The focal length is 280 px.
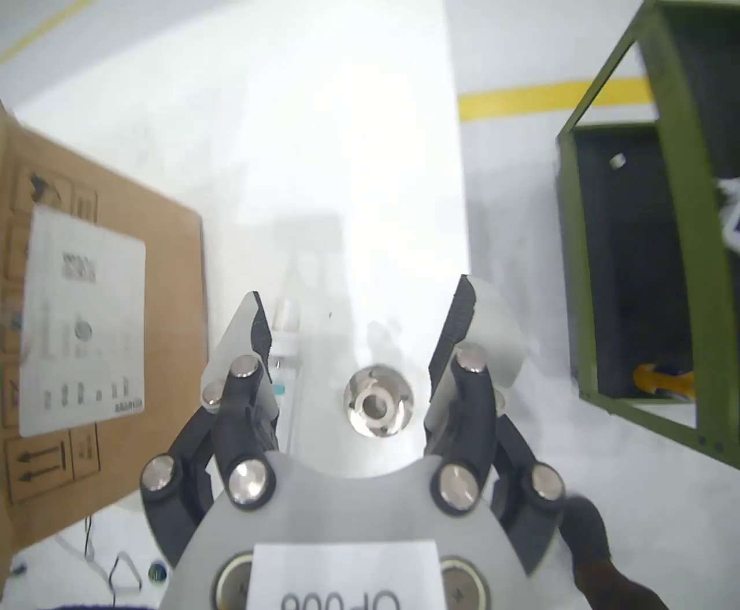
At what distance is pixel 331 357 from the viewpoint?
24.3 centimetres

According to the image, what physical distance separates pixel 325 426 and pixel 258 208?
21.5 centimetres

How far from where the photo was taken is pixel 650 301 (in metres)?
0.597

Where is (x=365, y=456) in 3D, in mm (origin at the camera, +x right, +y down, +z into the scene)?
(4, 133, 227)

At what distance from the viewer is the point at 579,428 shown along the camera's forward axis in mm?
703

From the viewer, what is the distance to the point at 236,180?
0.285 meters

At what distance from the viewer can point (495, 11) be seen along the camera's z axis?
2.922 ft

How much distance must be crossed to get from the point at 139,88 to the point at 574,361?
1047mm

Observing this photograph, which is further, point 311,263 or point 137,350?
point 311,263

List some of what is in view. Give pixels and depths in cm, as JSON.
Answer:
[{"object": "small white tube", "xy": [285, 330], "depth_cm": 25.6}]

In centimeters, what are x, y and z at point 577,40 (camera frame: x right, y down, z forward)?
(72.4, -84.8, 81.9)

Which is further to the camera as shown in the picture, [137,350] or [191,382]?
[191,382]

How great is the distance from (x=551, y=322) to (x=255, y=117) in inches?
33.39

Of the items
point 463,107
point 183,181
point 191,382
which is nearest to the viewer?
point 191,382

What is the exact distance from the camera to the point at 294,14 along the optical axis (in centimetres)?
28.9

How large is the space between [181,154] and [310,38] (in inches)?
7.44

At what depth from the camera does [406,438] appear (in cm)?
22.1

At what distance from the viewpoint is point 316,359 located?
246 millimetres
